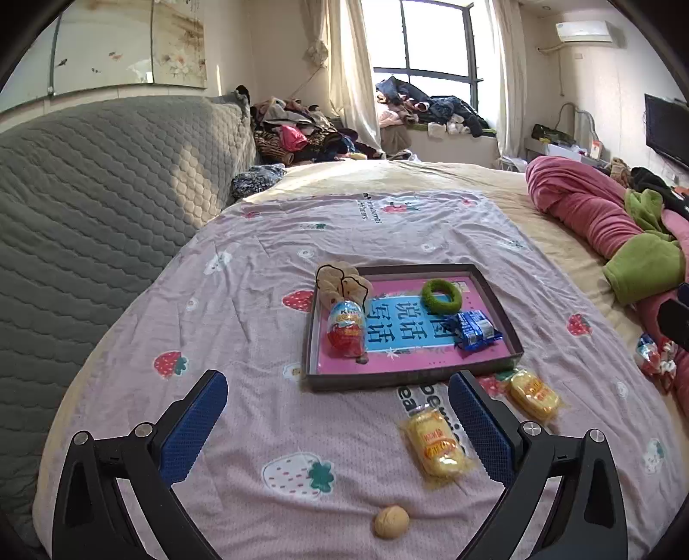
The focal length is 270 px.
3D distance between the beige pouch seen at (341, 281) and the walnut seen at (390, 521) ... 35.0 cm
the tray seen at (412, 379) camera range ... 31.8 cm
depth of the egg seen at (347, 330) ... 35.0 cm
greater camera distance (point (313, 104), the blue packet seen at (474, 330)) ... Point (313, 104)
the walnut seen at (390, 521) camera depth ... 17.6 cm
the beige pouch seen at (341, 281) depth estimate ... 43.6 cm
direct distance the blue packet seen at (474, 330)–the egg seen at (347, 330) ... 18.6 cm
